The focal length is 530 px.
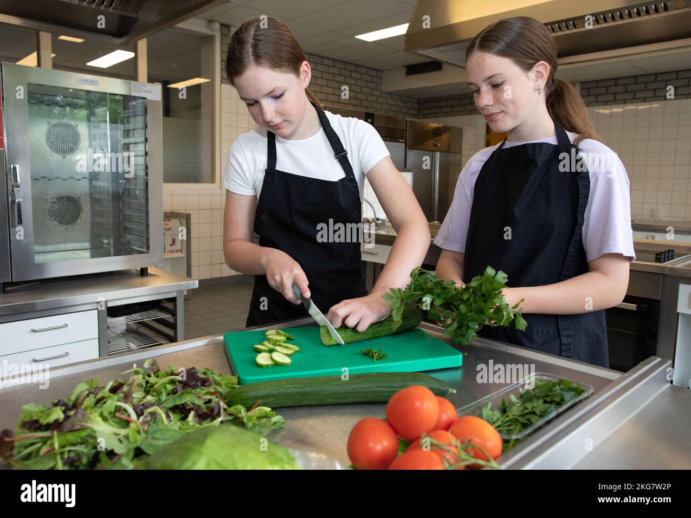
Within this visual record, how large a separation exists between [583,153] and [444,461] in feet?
4.54

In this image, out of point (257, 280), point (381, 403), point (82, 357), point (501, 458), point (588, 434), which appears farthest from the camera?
point (82, 357)

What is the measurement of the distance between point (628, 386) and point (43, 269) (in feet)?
9.65

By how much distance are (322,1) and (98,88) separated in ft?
14.1

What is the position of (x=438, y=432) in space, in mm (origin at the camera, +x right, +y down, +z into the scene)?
(150, 280, 853)

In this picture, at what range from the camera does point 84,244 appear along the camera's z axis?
3.38m

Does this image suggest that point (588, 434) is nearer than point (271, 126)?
Yes

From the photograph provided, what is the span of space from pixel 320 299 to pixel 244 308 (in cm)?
497

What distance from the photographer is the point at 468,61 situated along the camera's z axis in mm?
1867

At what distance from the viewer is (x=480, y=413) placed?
3.89 ft

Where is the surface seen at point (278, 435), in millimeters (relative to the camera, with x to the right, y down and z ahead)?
(-142, 374, 1122)

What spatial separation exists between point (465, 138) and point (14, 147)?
9014 mm

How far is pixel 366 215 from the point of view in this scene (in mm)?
5340

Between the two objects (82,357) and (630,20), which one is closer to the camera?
(630,20)

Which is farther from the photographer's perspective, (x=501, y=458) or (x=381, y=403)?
(x=381, y=403)

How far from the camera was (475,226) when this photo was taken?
203 centimetres

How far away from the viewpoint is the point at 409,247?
1.89 meters

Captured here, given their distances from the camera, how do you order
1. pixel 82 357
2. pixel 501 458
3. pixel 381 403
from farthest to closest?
1. pixel 82 357
2. pixel 381 403
3. pixel 501 458

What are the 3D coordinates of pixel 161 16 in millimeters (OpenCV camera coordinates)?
(-894, -1176, 2567)

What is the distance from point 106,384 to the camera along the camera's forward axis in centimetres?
135

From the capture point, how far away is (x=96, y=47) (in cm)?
680

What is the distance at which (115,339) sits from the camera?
326 cm

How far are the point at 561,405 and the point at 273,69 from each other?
1.32m
